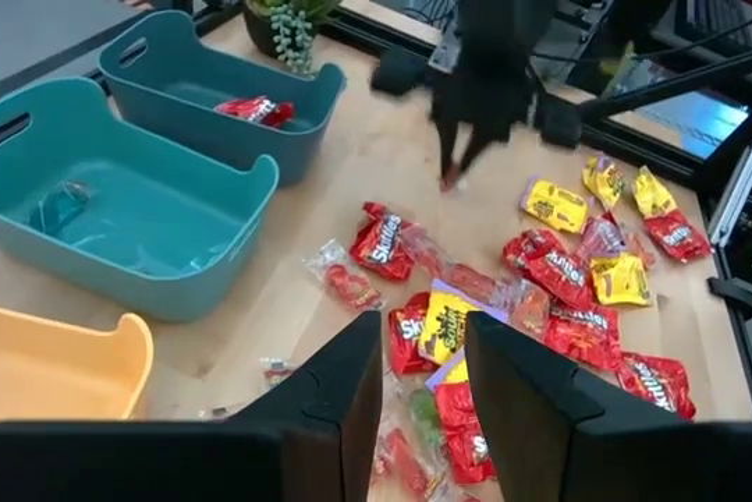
Measured left/right from the fingertips, the candy @ (x=651, y=375) sits 23.2 cm right.
The forward distance from the fingertips along the gripper's axis to the candy @ (x=651, y=375) is 25.1 cm.
The remaining forward travel before the fingers are even with the yellow bin @ (x=25, y=367) is 14.7 cm.
With respect to the fingers, the yellow bin @ (x=25, y=367) is located on the left.
I need to move sideways to line up with the teal bin @ (x=149, y=211), and the move is 21.4 cm left.
For the fingertips to be even with the teal bin @ (x=149, y=211), the arm must advance 28.2 cm.
